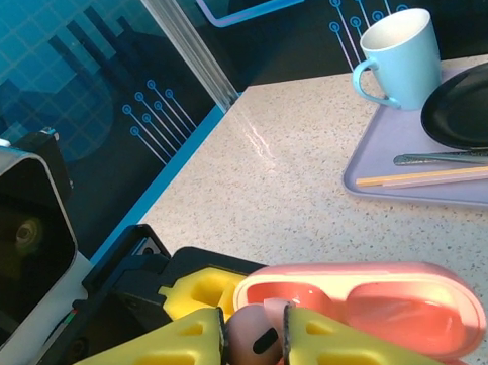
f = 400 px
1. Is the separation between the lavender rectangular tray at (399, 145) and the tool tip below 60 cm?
Yes
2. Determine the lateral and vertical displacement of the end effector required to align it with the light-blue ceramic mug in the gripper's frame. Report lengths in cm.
Right by 17.0 cm, up by 0.2 cm
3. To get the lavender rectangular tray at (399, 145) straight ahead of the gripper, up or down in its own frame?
Down
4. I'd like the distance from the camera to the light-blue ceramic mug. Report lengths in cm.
45.4 cm
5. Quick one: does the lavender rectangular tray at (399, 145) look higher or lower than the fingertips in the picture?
Higher
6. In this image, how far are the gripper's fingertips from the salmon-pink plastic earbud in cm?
1.2 cm
